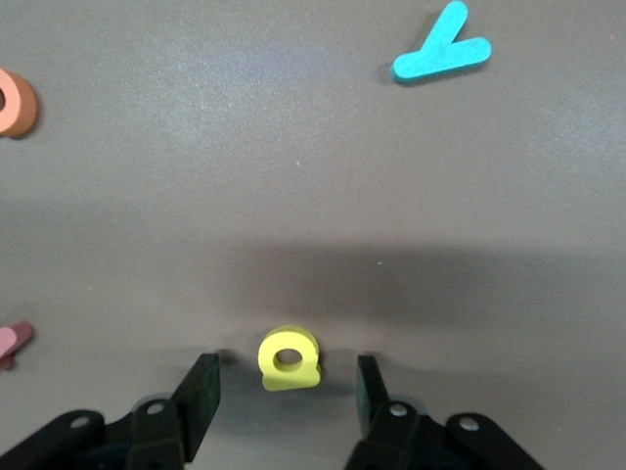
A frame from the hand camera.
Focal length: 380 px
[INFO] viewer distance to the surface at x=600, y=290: 6.1 in
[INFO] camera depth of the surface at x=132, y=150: 5.9 in
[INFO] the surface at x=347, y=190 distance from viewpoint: 5.9 in
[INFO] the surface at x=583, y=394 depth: 6.3 in
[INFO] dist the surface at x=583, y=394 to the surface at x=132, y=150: 8.4 in
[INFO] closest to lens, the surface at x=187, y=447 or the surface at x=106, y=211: The surface at x=187, y=447
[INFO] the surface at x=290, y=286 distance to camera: 6.2 in
